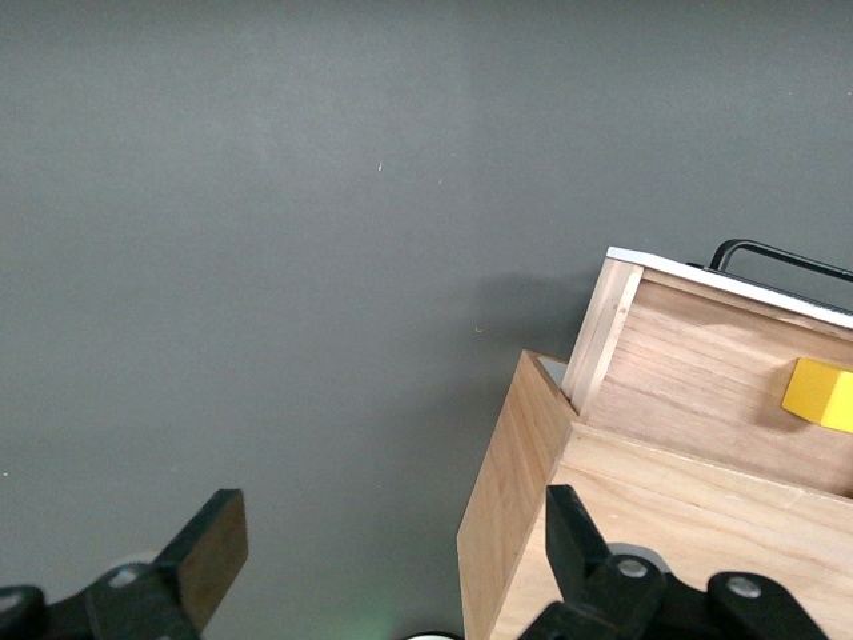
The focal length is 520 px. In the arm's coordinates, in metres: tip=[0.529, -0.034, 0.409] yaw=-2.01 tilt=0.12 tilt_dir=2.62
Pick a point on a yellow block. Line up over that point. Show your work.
Yellow block: at (819, 394)
Where the gripper would land: (424, 302)
Error right in the image ≈ 0.326 m
Error up in the image ≈ -0.054 m
Image right, in the arm's axes = (cos(yaw), sin(yaw)) = (cos(-2.01), sin(-2.01)) = (-0.425, -0.905)
Image up, in the arm's axes = (-sin(yaw), cos(yaw)) = (0.905, -0.425)
Move = error right × image right + error up × image up = 0.326 × (-0.425, -0.905) + (-0.054) × (0.905, -0.425) = (-0.187, -0.272) m
Goal = tip + move = (0.529, -0.034) + (-0.187, -0.272) = (0.342, -0.306) m
Length of the move = √((-0.187)² + (-0.272)²) = 0.330 m
Lined up before the move (within 0.02 m)? 0.330 ≥ 0.02, so no
